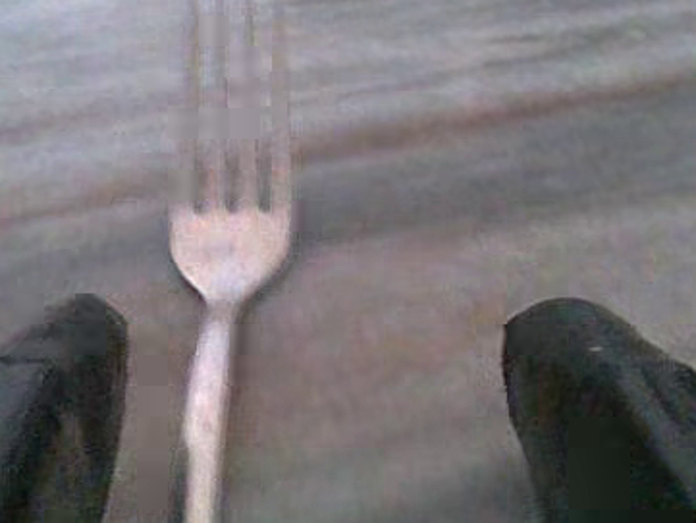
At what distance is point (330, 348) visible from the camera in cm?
11.5

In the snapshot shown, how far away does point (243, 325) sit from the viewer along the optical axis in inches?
4.65

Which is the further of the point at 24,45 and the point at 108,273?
the point at 24,45

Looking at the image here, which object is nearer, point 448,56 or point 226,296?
point 226,296

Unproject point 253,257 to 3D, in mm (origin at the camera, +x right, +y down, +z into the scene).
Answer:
(-16, -1, 129)

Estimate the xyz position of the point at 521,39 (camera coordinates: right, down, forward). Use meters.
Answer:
(0.039, -0.051, 0.186)

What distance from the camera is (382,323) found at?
0.119 meters

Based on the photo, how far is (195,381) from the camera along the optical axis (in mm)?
109

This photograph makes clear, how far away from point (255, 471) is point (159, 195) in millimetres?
63

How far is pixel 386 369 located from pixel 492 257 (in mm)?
30

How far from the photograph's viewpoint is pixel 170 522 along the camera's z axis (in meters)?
0.091

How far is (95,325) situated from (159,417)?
1.5 cm

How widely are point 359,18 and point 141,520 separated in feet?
0.462

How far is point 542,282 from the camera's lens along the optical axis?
0.410 feet

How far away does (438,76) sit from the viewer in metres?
0.173

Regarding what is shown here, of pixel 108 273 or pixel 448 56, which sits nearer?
pixel 108 273

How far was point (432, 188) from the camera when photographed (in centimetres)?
14.4

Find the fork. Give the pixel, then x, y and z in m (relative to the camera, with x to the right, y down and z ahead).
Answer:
(213,315), at (-0.021, 0.008, 0.119)
